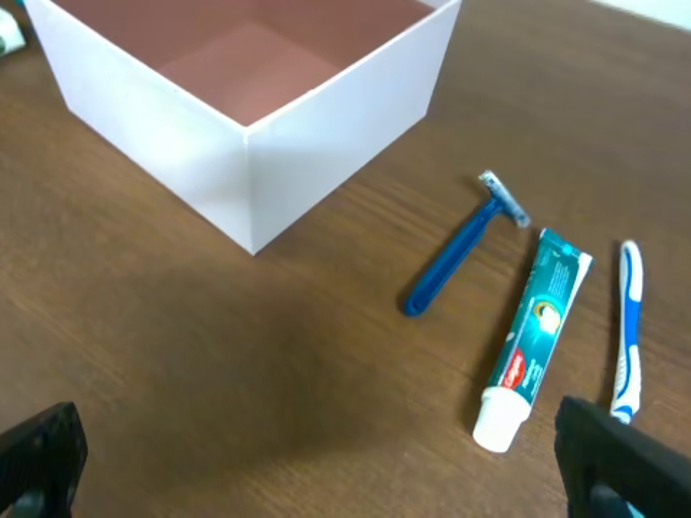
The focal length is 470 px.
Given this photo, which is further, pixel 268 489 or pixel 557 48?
pixel 557 48

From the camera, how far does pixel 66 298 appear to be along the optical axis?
243 millimetres

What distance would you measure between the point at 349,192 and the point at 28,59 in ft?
0.961

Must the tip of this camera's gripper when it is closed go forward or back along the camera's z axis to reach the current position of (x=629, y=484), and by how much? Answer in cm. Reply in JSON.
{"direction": "back", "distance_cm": 1.8}

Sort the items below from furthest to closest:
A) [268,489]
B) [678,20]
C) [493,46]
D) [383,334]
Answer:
[678,20] > [493,46] > [383,334] > [268,489]

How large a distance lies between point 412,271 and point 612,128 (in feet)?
0.776

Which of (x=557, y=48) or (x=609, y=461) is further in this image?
(x=557, y=48)

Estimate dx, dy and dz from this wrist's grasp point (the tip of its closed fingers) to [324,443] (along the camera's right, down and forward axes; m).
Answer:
(-0.002, 0.052, 0.123)

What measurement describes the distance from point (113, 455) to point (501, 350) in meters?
0.201

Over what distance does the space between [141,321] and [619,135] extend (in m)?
0.383

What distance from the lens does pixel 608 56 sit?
1.522 ft

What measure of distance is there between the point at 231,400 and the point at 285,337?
43mm

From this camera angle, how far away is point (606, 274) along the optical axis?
0.988 ft

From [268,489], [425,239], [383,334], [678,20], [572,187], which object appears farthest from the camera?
[678,20]

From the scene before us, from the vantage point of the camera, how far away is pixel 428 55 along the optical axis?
0.307 metres

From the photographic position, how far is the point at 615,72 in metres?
0.447

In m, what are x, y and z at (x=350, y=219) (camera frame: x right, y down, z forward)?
(0.003, -0.025, 0.301)

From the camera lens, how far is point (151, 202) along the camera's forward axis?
0.289 metres

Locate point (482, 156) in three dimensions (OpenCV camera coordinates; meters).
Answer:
(0.101, -0.076, 0.354)

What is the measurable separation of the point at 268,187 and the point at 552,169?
22.4 cm

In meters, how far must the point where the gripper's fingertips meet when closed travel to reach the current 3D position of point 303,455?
0.132

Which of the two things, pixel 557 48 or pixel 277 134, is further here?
pixel 557 48

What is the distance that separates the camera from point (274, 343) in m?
0.244

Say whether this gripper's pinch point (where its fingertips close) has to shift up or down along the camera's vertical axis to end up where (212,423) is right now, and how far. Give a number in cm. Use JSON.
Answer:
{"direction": "down", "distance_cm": 4.3}

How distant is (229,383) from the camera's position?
9.00 inches

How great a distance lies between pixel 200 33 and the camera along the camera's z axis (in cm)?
38.5

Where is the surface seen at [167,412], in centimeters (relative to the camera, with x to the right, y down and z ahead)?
(-8.5, 7.3, 21.6)
